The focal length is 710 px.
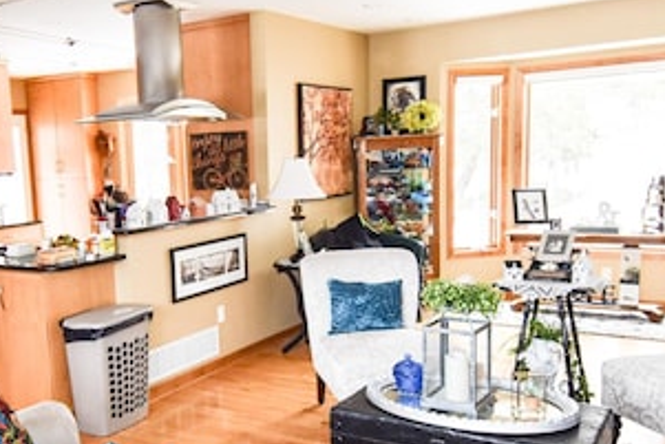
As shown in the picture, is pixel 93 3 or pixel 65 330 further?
pixel 93 3

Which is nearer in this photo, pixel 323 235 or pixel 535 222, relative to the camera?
pixel 323 235

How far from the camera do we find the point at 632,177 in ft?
22.5

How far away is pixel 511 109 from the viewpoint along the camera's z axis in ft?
23.0

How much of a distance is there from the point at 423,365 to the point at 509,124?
4.65m

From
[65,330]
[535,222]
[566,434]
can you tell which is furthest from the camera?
[535,222]

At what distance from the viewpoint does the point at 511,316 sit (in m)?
6.27

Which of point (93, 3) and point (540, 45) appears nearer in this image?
point (93, 3)

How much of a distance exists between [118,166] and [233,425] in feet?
17.3

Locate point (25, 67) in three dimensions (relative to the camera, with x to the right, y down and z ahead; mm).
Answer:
(-3423, -1728, 7579)

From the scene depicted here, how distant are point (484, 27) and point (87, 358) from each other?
180 inches

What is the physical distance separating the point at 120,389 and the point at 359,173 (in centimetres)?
329

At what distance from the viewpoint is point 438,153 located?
21.2 feet

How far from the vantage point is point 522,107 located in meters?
7.00

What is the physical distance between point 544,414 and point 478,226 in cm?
463

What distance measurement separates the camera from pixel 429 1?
5525 millimetres

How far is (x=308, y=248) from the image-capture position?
536cm

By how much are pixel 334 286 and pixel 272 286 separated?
176 cm

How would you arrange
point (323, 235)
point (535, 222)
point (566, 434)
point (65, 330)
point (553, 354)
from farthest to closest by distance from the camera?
point (535, 222) → point (323, 235) → point (65, 330) → point (553, 354) → point (566, 434)

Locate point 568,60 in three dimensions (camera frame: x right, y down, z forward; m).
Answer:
(2.03, -1.41, 6.83)

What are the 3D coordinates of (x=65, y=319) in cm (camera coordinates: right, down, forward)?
(-148, 54, 373)

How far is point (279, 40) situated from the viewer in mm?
5508

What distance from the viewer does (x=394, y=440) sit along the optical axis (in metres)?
2.51
